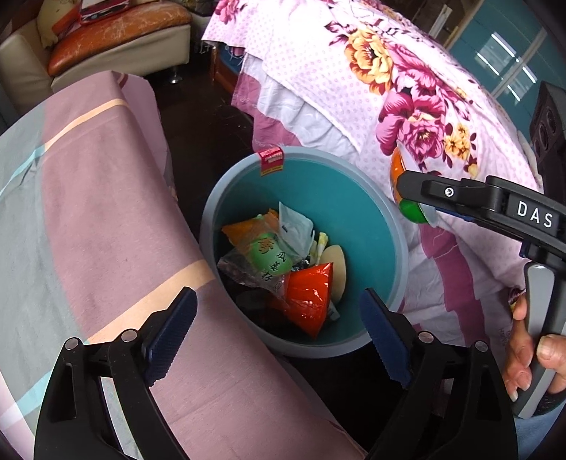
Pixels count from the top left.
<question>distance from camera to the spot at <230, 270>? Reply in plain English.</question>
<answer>The distance from the camera to the spot at <230, 270> is 207 mm.</answer>
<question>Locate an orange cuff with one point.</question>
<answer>I can't see the orange cuff here.</answer>
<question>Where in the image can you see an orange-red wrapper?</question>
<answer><311, 293></answer>
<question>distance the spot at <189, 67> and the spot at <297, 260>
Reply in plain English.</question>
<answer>Between the spot at <189, 67> and the spot at <297, 260>, the distance is 1247 mm.</answer>
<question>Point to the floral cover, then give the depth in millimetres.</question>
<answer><410, 103>, 230 mm</answer>
